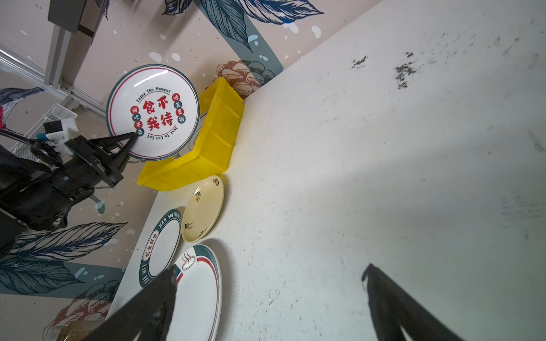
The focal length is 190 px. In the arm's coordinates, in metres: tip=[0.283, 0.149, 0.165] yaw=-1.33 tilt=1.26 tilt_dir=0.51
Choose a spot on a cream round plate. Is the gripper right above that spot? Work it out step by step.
Cream round plate: pixel (202, 210)
Spot straight below the gripper: (370, 304)
Error right in the image ~ -0.330 m
Error up in the image ~ 0.204 m
Image right, in the arm's axes = (cos(yaw), sin(yaw)) = (cos(-1.33), sin(-1.33)) = (0.238, -0.971)
Image up, in the arm's axes = (-sin(yaw), cos(yaw)) = (0.971, 0.238)
Move = error right * image right + error up * image up = -0.330 * (0.238, -0.971) + 0.204 * (0.971, 0.238) = (0.120, 0.369) m
New position = tip + move = (0.283, 0.149) + (0.120, 0.369) = (0.403, 0.518) m
Length of the move = sqrt(0.120**2 + 0.369**2) = 0.388 m
Lined up (within 0.02 m)? 0.388 >= 0.02, so no
